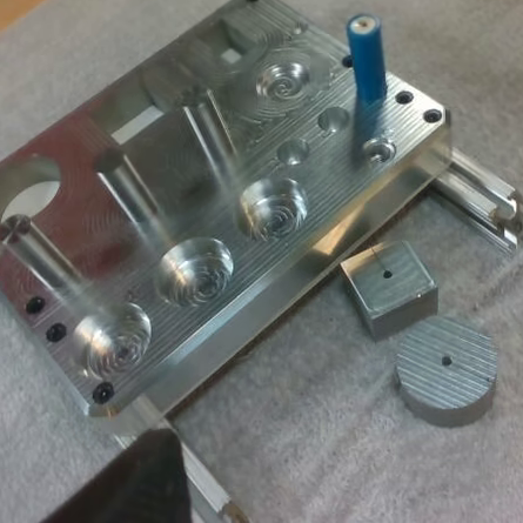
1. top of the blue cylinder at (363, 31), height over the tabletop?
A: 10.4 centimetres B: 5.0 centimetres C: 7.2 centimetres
A
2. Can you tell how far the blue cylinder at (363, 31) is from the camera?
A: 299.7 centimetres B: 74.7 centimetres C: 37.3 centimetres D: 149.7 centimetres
C
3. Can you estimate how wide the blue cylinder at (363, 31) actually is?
1.7 centimetres
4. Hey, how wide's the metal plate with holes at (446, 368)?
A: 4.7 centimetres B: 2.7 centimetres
A
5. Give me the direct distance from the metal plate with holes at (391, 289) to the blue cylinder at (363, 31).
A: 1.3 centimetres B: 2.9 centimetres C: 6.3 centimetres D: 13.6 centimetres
D
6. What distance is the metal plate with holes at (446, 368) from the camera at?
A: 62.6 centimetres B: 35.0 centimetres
B
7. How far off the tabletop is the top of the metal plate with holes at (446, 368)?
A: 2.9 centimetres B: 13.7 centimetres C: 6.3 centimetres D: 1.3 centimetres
A
